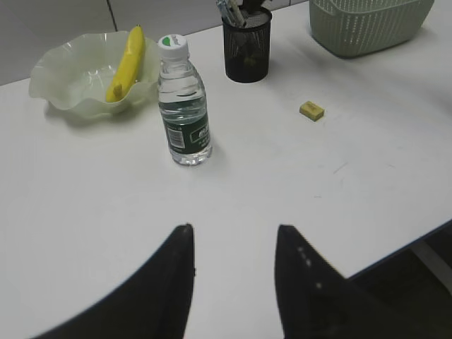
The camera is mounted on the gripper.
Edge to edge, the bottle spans five centimetres.
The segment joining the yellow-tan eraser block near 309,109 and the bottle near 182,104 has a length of twenty-two centimetres.
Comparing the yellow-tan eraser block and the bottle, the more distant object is the yellow-tan eraser block.
